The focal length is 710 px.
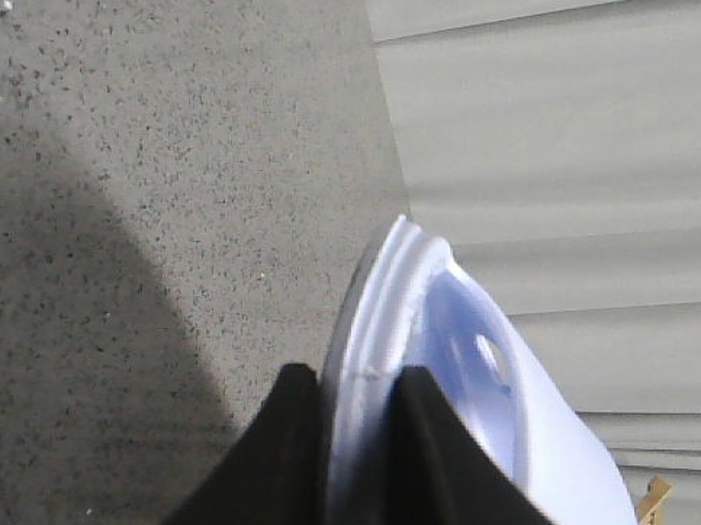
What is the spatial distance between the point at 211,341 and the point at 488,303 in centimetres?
17.6

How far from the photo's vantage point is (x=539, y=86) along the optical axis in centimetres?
60.8

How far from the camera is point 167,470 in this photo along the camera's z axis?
10.98 inches

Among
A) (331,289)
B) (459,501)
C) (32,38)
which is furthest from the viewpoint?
(331,289)

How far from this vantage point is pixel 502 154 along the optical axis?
0.692 metres

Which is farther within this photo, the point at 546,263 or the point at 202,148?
the point at 546,263

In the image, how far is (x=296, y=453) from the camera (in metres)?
0.087

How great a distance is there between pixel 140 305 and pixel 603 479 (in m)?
0.164

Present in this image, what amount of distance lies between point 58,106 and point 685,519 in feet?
3.812

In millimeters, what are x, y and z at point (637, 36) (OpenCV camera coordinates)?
(228, -179, 558)

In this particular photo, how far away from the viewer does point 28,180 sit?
208mm

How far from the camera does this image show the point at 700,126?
64.1 cm

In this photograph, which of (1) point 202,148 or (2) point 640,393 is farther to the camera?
(2) point 640,393

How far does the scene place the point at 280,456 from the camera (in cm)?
8.6

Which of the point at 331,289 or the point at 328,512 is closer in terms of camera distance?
the point at 328,512

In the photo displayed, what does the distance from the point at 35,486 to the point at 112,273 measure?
7.0 centimetres

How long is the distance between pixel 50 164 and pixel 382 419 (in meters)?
0.156

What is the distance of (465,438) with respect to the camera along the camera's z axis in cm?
9.1

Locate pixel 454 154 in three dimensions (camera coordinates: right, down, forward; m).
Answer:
(0.103, -0.106, 0.695)

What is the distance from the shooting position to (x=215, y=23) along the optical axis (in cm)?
32.0

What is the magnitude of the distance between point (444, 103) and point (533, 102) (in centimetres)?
7.8

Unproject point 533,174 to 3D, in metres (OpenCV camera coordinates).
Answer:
(0.180, -0.087, 0.701)

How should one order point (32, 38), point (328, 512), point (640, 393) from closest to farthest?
point (328, 512)
point (32, 38)
point (640, 393)
